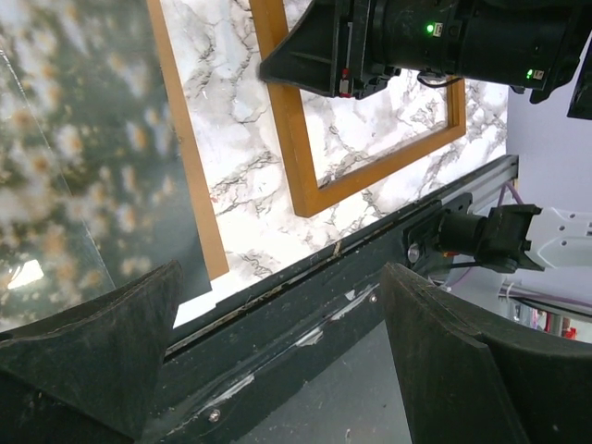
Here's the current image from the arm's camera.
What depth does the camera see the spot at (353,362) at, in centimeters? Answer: Depth: 47.4 centimeters.
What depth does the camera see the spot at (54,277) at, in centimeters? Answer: Depth: 23.0 centimeters.
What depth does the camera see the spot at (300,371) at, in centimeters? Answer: Depth: 40.6 centimeters.
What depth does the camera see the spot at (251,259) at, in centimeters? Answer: Depth: 34.0 centimeters.
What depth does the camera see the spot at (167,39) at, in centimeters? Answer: Depth: 25.5 centimeters.
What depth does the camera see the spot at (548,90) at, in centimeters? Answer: Depth: 20.3 centimeters.
